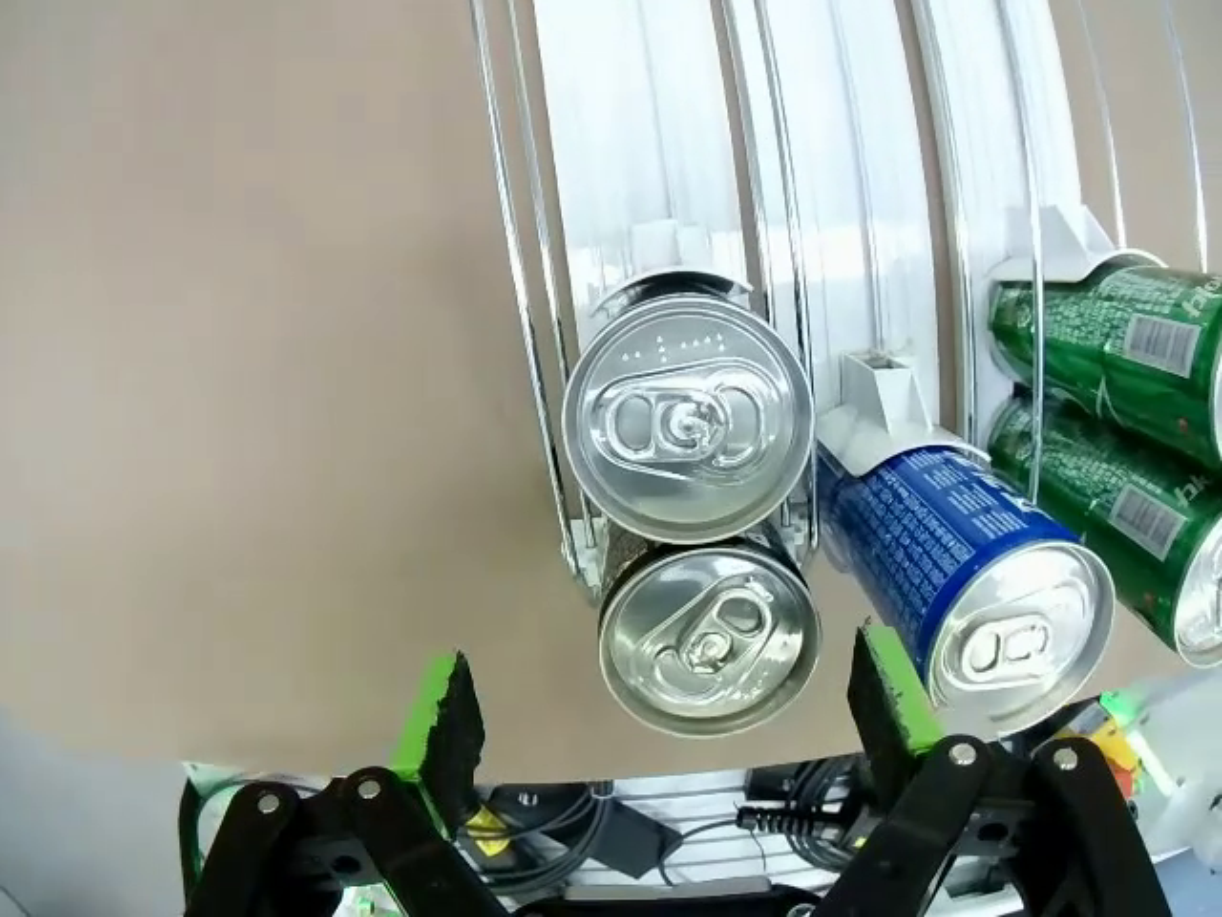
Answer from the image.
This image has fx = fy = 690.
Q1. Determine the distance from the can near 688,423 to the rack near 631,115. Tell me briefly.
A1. Around 0.150 m, point to point.

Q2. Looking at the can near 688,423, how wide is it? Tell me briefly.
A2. About 0.050 m across.

